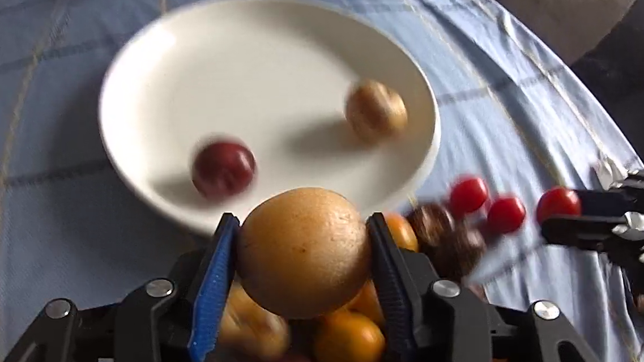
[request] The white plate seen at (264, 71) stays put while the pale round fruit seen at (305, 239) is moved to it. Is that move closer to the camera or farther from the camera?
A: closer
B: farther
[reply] B
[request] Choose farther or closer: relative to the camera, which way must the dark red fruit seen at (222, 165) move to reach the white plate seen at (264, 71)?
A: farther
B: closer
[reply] A
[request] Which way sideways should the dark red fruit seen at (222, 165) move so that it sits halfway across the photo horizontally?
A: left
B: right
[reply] B
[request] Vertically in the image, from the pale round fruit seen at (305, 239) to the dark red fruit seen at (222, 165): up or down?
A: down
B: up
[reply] B
